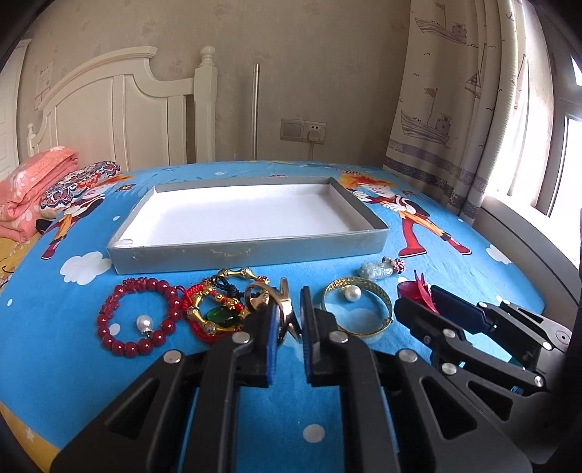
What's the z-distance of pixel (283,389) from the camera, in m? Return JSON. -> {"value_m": 0.117}
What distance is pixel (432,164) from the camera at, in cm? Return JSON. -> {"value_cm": 53.1}
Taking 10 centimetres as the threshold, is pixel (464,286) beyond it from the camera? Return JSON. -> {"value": true}
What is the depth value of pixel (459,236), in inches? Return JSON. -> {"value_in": 12.0}
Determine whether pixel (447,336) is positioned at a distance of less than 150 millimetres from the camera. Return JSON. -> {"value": true}
